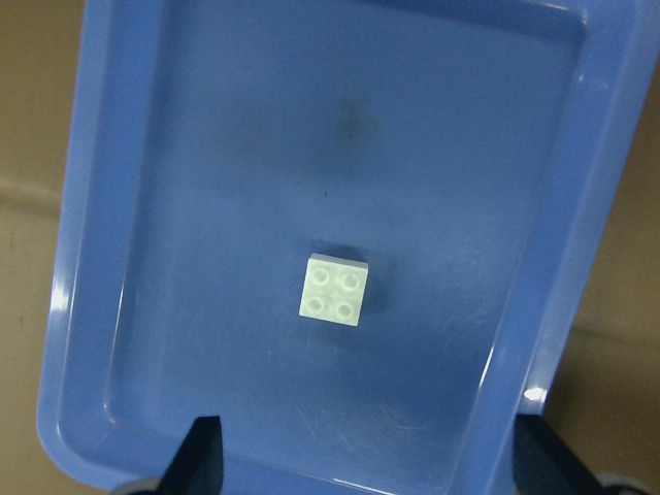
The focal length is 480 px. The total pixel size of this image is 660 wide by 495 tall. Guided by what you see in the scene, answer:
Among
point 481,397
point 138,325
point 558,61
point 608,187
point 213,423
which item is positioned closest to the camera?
point 213,423

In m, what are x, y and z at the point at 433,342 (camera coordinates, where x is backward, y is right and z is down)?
(-0.309, 0.064, 0.062)

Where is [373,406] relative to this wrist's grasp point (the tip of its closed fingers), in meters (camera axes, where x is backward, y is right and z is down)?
(-0.159, 0.014, 0.049)

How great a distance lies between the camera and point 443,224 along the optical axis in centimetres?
29.7

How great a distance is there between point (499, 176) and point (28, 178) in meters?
0.308

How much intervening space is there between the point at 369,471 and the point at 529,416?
20.6 centimetres

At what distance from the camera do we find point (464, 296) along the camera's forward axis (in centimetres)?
30.2

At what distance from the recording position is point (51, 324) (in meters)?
0.281

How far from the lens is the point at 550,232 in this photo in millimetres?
267

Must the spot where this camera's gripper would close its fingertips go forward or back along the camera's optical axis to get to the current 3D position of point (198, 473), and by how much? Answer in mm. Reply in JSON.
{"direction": "back", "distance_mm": 40}

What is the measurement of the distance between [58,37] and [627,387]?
0.428m

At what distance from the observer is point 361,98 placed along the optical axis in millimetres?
289

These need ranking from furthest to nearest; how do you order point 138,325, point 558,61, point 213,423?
1. point 138,325
2. point 558,61
3. point 213,423

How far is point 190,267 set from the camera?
1.038 feet

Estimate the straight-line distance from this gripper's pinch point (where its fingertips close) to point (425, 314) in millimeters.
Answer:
155

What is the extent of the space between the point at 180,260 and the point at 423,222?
0.160m

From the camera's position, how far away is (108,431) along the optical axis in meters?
0.308

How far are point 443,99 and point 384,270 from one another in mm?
110

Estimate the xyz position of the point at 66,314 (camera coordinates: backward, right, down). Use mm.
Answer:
(-283, -159, 40)

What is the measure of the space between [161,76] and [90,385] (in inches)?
7.81

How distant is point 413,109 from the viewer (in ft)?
0.943

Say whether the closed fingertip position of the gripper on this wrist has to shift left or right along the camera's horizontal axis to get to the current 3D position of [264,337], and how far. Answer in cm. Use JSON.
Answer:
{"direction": "left", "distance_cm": 5.9}

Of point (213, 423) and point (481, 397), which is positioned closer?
point (213, 423)

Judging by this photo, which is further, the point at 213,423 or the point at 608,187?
the point at 608,187

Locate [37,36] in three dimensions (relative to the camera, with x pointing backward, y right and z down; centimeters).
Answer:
(-30.4, -19.0, -13.5)

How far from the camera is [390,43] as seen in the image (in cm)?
28.3

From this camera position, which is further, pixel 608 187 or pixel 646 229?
pixel 646 229
